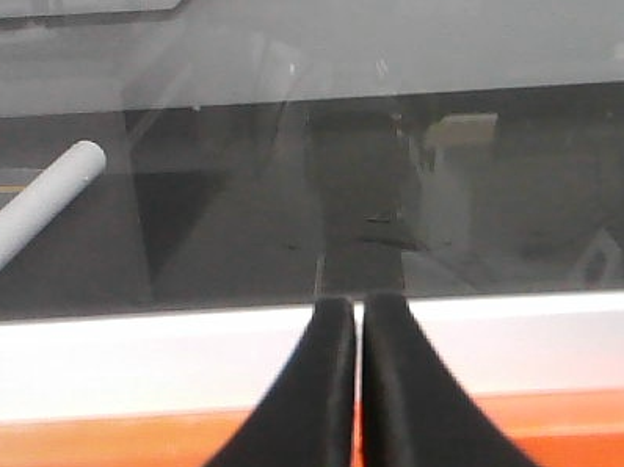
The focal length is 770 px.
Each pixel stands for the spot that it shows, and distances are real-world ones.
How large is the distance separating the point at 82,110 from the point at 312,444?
1.03 meters

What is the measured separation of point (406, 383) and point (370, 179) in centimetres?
65.2

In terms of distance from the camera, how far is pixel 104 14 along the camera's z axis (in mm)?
976

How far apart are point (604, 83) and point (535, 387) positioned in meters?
0.80

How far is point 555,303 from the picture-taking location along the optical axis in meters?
0.27

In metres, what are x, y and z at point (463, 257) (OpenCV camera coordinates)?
(0.113, 0.018, 0.579)

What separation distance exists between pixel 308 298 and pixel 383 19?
530 millimetres

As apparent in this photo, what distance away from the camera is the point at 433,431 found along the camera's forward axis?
8.1 centimetres

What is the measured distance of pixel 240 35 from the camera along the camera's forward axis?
38.65 inches

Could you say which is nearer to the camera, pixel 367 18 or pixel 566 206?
pixel 566 206

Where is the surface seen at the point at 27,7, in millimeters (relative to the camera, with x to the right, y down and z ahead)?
(-351, -281, 961)

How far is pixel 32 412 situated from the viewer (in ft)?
0.97

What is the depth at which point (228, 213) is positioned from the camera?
27.13 inches

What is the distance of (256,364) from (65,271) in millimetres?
376

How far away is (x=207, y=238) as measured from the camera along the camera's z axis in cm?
64.8

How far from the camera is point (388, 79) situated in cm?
99.8

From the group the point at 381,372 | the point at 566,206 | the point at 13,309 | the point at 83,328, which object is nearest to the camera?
the point at 381,372

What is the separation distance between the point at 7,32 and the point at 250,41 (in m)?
0.31

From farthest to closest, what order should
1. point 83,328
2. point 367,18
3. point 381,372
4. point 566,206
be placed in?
1. point 367,18
2. point 566,206
3. point 83,328
4. point 381,372

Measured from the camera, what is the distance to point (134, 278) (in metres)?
0.59

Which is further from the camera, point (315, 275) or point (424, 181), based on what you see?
point (424, 181)

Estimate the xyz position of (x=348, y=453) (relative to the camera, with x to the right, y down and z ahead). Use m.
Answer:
(0.004, 0.023, 0.086)

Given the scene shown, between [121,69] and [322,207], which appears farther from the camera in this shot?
[121,69]
